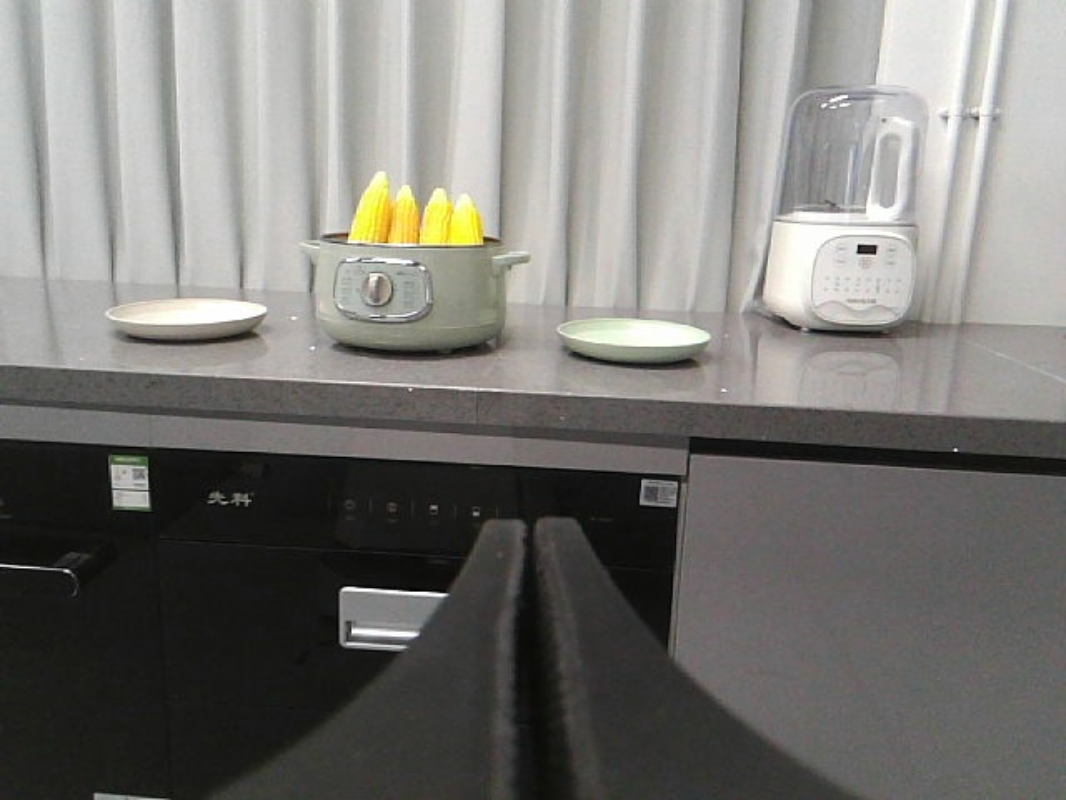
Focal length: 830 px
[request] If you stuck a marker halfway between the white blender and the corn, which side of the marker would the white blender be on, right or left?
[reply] right
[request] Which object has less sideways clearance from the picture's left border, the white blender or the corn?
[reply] the corn
